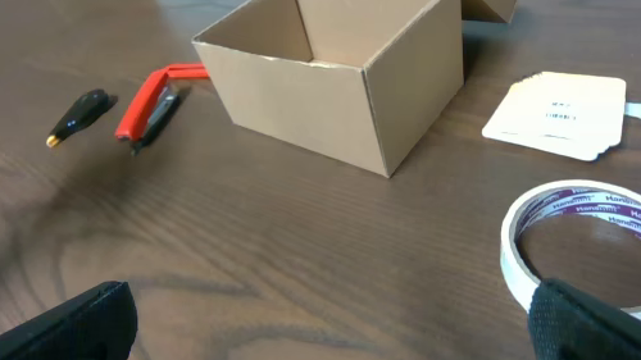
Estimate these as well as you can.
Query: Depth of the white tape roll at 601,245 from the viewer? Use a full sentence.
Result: The white tape roll at 601,245 lies at roughly 241 mm from the camera.
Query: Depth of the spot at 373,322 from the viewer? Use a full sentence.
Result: The spot at 373,322 lies at roughly 248 mm from the camera.
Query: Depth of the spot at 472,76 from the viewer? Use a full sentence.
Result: The spot at 472,76 lies at roughly 389 mm from the camera.
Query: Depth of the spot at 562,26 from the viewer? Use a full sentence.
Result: The spot at 562,26 lies at roughly 408 mm from the camera.
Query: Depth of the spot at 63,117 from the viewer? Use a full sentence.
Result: The spot at 63,117 lies at roughly 525 mm from the camera.
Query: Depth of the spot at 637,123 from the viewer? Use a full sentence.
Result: The spot at 637,123 lies at roughly 296 mm from the camera.
